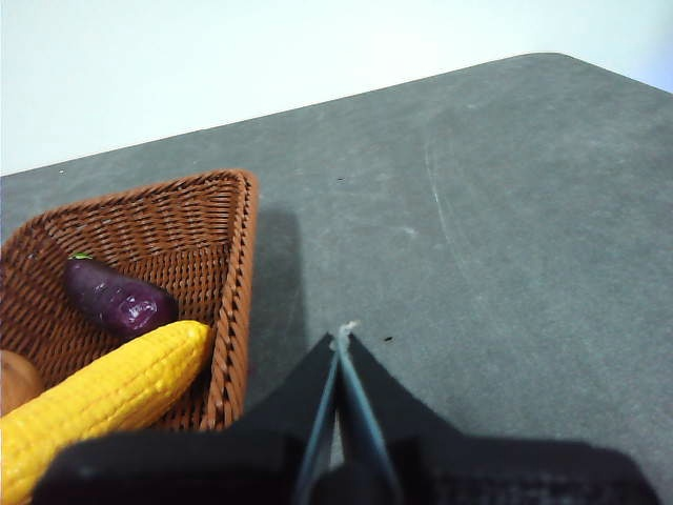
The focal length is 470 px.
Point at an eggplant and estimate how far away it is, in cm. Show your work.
Location: (119, 298)
Opposite edges: (105, 330), (128, 276)
Size in pixels = sqrt((128 - 105)**2 + (330 - 276)**2) = 59 px
True size ~ 3.4 cm
Depth = focal length * true size / size in pixels = 470 * 3.4 / 59 = 27.1 cm
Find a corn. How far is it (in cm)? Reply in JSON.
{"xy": [100, 395], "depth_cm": 21.7}
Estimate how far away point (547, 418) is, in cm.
23.4
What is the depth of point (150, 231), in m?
0.396
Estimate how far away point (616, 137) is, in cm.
45.7
